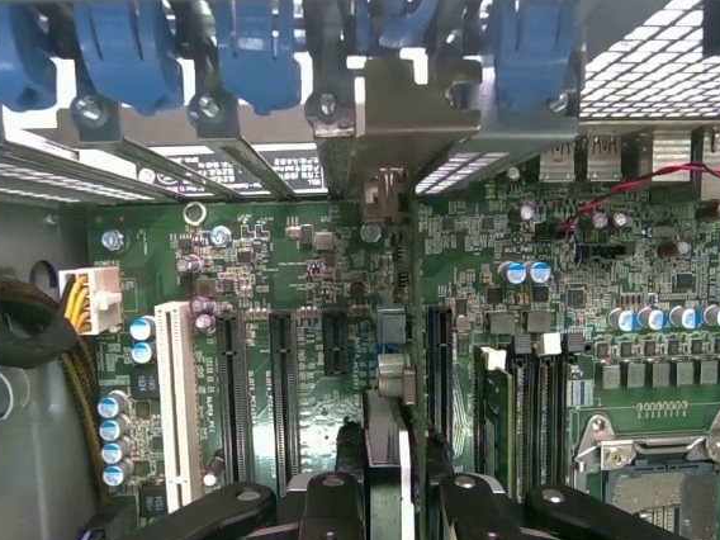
Tell me the distance between the camera and the CPU socket @ x=664, y=474.

Measured from the camera, the CPU socket @ x=664, y=474 is 204 mm away.

Find out if point x=636, y=164 is farther than 90 mm from the camera
Return a boolean.

True

what is distance of point x=56, y=350 to the camera

The distance between the lens and point x=56, y=350 is 151 mm.

Depth estimate for point x=458, y=406, please.

Point x=458, y=406 is at a depth of 201 mm.

